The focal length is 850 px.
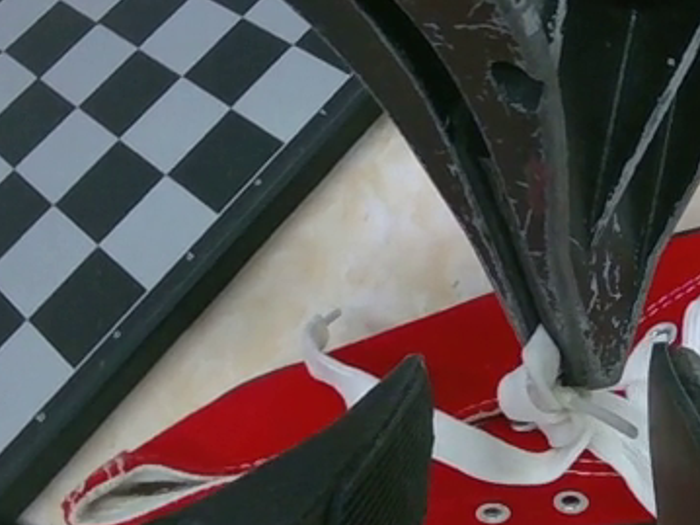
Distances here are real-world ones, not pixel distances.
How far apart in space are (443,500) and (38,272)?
207 mm

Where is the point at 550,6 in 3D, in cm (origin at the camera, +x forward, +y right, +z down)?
(10.9, 2.6, -3.4)

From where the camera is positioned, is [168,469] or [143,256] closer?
[168,469]

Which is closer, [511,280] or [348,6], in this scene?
[348,6]

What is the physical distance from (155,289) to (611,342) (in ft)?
0.64

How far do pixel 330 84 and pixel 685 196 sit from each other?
196mm

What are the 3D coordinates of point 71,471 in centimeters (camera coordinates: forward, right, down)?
(32.3, -9.4, 7.3)

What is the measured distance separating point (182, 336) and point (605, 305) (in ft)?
0.67

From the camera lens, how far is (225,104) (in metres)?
0.35

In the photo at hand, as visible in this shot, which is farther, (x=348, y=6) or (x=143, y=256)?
(x=143, y=256)

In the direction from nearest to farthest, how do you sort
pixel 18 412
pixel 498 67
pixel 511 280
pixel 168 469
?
pixel 498 67
pixel 511 280
pixel 168 469
pixel 18 412

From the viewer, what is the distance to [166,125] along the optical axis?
360mm

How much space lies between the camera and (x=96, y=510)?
0.22 m

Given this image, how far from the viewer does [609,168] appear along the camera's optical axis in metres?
0.14

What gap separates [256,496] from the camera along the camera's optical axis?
89 millimetres

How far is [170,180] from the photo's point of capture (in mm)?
342

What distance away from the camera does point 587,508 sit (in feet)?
0.63

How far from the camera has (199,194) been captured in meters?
0.33

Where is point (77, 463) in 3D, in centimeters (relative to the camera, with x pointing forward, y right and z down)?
(32.3, -9.2, 7.0)

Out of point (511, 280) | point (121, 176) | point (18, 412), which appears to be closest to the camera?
point (511, 280)

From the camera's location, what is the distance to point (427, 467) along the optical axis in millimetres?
130

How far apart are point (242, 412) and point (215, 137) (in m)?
0.13

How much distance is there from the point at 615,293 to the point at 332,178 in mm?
191
